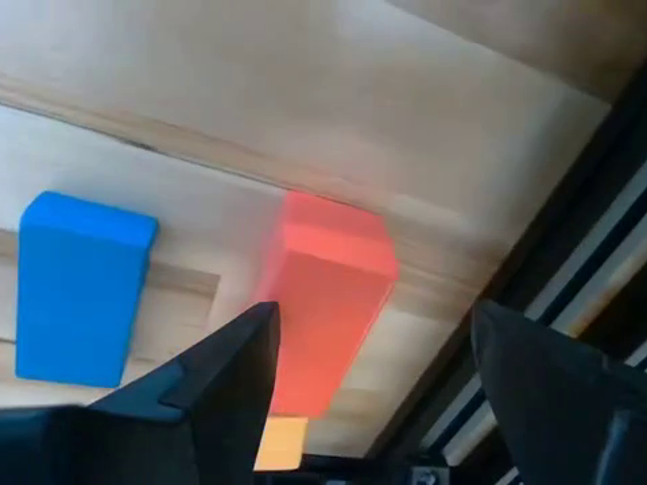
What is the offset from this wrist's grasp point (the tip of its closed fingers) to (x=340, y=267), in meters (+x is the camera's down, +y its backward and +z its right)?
(-0.013, 0.002, -0.010)

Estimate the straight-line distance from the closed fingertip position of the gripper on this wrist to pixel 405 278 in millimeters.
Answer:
40

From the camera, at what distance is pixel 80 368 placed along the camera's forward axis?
136 mm

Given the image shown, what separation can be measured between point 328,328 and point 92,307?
6.5cm

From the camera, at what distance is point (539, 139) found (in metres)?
0.121

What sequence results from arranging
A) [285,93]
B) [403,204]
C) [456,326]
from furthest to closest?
[456,326] > [403,204] > [285,93]

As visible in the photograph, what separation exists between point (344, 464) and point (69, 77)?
0.618 feet

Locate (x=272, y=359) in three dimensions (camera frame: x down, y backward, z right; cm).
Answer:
(2.6, -10.0, -1.1)

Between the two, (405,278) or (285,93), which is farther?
(405,278)

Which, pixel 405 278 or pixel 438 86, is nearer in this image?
pixel 438 86

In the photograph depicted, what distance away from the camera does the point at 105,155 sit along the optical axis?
0.111m

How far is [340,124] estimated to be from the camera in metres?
0.112

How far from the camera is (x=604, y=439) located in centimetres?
5.9

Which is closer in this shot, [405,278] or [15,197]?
[15,197]

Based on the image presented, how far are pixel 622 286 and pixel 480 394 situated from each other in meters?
0.063

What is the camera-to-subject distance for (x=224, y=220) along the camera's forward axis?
0.125 meters

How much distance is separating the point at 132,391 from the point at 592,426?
0.219 ft

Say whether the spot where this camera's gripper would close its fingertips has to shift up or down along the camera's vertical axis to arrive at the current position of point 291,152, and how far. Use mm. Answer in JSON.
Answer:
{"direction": "up", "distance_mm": 42}

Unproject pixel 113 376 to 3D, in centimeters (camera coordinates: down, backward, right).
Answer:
(4.2, -14.0, -6.6)

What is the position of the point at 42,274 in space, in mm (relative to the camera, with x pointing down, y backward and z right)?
(8, -115, -72)

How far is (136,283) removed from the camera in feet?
0.397

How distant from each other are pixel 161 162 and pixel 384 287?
0.065 m

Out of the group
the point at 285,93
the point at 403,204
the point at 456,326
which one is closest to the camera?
the point at 285,93

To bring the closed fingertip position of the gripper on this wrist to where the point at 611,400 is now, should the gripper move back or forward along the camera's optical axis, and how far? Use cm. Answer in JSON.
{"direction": "back", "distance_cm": 5.0}

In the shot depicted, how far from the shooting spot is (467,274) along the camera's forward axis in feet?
0.485

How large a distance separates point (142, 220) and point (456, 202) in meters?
0.089

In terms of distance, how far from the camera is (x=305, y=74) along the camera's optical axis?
104 millimetres
